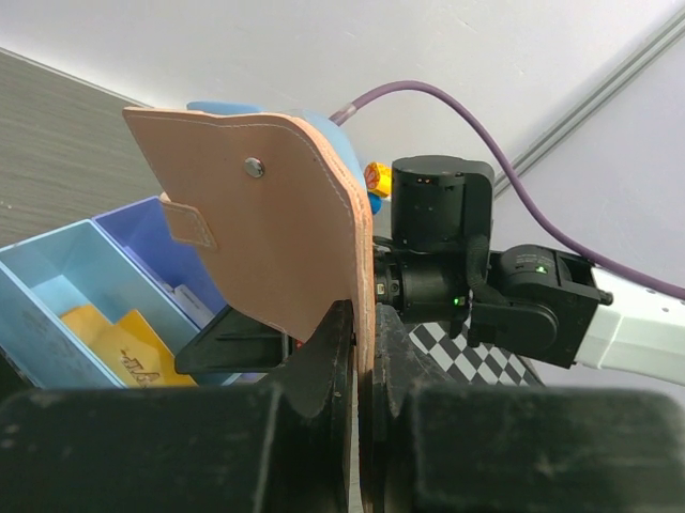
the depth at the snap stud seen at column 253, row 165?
The snap stud seen at column 253, row 165 sits about 14.1 centimetres away.

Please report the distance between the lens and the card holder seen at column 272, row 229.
The camera is 15.6 centimetres from the card holder seen at column 272, row 229.

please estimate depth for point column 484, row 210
Roughly 28.9 centimetres from the viewpoint.

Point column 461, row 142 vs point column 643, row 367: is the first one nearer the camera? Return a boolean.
false

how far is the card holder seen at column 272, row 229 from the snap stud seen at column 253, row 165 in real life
I get 2.4 centimetres.

